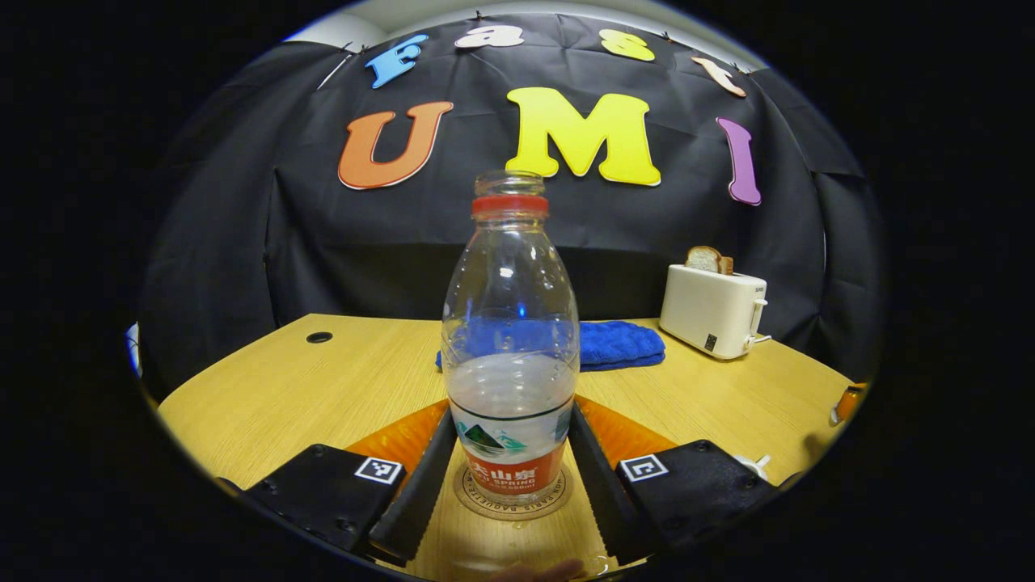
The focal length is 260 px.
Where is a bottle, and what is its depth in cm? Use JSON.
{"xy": [508, 312], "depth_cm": 9.2}
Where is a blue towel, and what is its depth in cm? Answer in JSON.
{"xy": [619, 344], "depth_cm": 33.5}
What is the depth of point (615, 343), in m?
0.337
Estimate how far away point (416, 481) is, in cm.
6.3
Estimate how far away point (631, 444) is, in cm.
8.2
